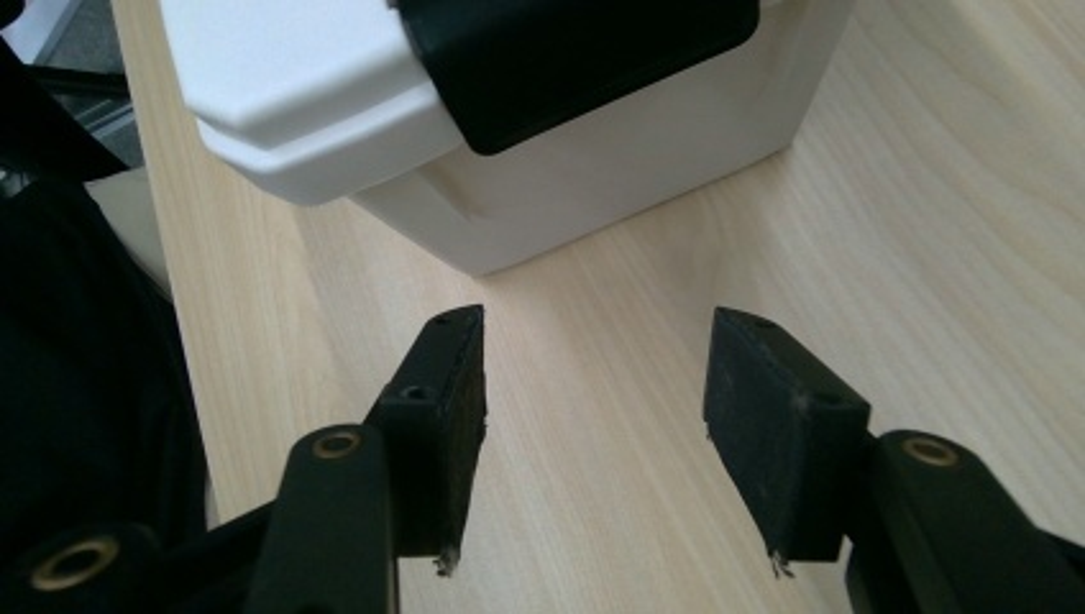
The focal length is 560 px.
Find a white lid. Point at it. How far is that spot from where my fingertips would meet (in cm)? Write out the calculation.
Where the fingertips would meet: pixel (585, 349), depth ≈ 11.2 cm
White lid: pixel (305, 85), depth ≈ 10.8 cm
Ahead = object depth − fingertip depth = 10.8 − 11.2 = -0.4 cm
Right of the fingertips ≈ -5.5 cm
Down from the fingertips ≈ -5.2 cm
Straight-line distance = √(ahead² + right² + down²) = √((-0.4)² + (-5.5)² + (-5.2)²) = 7.6 cm
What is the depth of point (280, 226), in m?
0.28
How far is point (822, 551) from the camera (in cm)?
7.5
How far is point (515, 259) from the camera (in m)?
0.24
